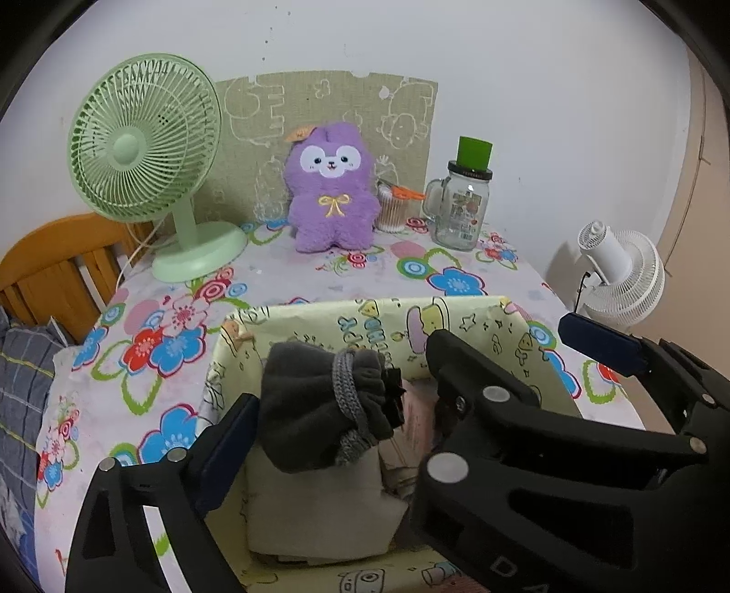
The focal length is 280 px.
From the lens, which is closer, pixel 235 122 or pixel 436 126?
pixel 235 122

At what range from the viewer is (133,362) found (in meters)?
0.231

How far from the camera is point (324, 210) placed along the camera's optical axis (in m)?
0.370

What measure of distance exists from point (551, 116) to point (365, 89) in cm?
41.4

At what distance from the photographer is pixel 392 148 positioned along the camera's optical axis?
0.440 m

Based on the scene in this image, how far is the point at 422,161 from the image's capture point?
46.5 cm

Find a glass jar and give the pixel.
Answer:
(461, 205)

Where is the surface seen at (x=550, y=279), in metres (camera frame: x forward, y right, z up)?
(0.724, 0.560, 0.121)

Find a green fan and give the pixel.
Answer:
(136, 151)

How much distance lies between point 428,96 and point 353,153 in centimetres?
19.3

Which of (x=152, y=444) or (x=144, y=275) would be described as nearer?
(x=152, y=444)

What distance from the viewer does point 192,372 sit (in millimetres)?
235

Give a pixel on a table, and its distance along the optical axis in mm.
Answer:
[319,273], 367 mm

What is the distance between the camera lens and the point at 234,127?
35.9cm

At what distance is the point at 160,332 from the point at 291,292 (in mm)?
174

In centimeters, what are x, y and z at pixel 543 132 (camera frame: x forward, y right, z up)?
(42.6, 38.6, 40.9)

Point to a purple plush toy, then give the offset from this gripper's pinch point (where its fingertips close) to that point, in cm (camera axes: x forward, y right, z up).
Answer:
(330, 192), offset (23.4, -5.2, 21.2)

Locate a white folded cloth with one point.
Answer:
[319, 492]

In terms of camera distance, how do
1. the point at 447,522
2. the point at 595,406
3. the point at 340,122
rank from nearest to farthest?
the point at 447,522 → the point at 595,406 → the point at 340,122

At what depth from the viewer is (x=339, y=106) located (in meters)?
0.374

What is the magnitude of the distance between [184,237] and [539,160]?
2.360 feet

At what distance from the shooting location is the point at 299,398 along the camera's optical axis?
10.2cm
